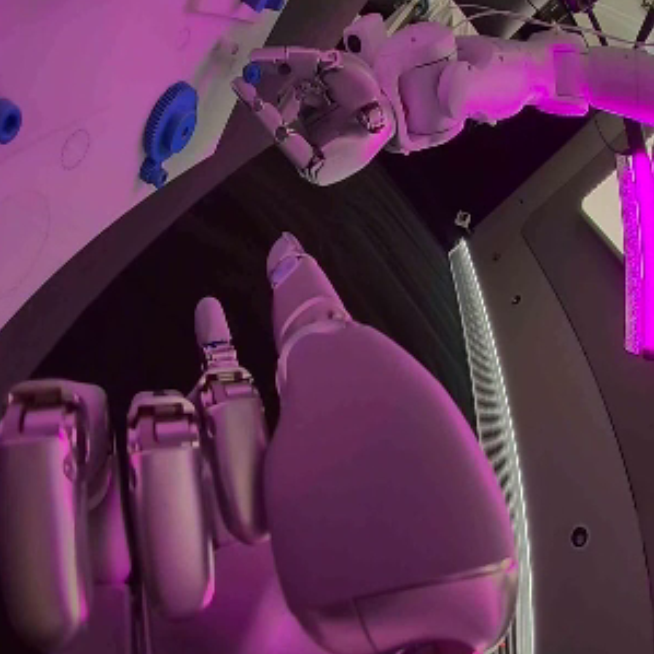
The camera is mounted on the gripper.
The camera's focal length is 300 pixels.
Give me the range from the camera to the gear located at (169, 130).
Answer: about 21 cm
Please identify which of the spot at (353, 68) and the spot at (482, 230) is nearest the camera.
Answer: the spot at (353, 68)
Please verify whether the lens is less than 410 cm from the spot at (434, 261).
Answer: yes
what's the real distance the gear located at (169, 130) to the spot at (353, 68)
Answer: about 16 cm
